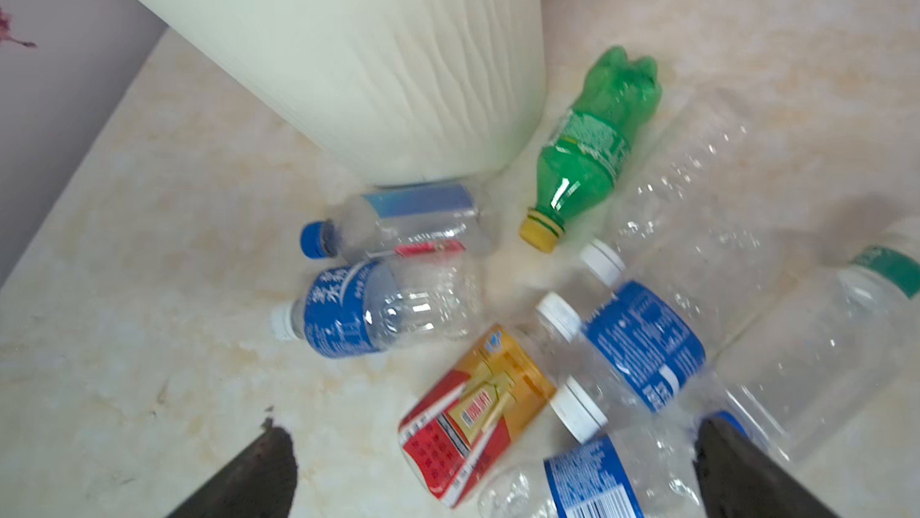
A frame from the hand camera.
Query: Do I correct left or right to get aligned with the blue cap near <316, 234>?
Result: left
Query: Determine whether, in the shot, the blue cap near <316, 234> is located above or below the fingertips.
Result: above
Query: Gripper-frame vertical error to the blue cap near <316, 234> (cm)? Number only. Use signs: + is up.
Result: -8.7
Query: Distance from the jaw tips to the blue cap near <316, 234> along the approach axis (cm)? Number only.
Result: 23.9
